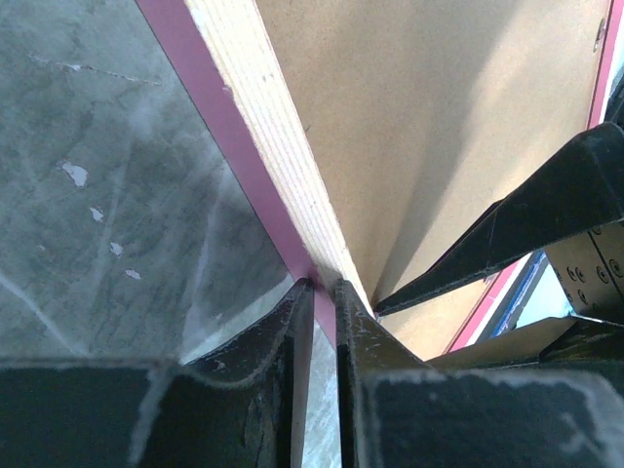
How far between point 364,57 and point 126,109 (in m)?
0.076

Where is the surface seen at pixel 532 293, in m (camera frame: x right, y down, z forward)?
(0.257, 0.070, 0.471)

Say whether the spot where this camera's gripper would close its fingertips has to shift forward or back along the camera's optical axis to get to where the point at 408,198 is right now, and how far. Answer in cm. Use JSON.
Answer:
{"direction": "forward", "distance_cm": 3.6}

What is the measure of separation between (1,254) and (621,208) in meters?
0.135

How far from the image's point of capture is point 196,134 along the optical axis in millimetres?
112

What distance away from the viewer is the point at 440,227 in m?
0.219

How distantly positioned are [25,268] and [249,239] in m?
0.060

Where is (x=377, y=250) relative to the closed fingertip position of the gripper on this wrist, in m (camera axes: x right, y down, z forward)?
(0.024, -0.011, 0.032)

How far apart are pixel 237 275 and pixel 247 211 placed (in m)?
0.022

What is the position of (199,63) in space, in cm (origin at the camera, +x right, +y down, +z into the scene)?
(-2.4, -3.7, 9.2)

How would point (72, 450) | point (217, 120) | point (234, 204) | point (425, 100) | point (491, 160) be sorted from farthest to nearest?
point (491, 160), point (425, 100), point (234, 204), point (217, 120), point (72, 450)

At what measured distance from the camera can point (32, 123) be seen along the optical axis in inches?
3.41

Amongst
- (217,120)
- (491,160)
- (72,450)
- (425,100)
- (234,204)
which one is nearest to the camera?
(72,450)

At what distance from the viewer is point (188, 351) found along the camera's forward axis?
13.6 centimetres

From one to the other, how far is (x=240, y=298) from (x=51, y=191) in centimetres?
6.8

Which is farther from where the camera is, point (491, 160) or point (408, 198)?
point (491, 160)

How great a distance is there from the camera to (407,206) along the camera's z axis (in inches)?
7.32

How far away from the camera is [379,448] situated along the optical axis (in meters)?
0.030

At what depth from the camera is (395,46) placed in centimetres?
14.5

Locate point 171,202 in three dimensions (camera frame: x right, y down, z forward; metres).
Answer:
(-0.037, -0.008, 0.114)

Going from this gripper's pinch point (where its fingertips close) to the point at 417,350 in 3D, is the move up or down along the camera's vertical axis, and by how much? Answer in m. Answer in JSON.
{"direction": "down", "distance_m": 0.054}

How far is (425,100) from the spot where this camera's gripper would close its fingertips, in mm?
87

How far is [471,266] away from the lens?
5.72 inches

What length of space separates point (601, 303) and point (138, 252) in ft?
0.516

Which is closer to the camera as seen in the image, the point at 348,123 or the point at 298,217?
the point at 298,217

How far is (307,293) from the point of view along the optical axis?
0.127 meters

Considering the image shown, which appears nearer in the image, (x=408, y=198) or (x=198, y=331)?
(x=198, y=331)
